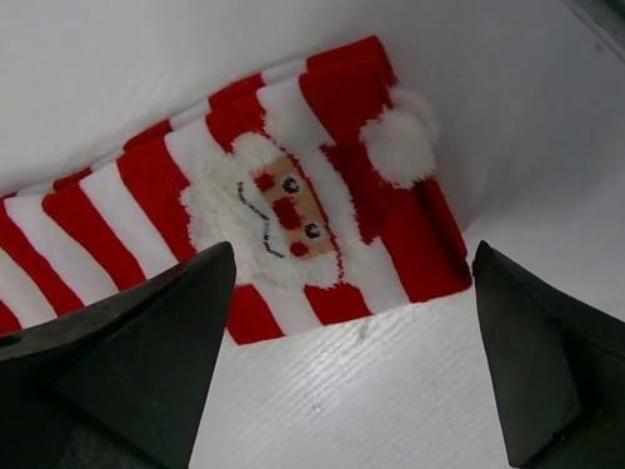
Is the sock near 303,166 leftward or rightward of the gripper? I'd say left.
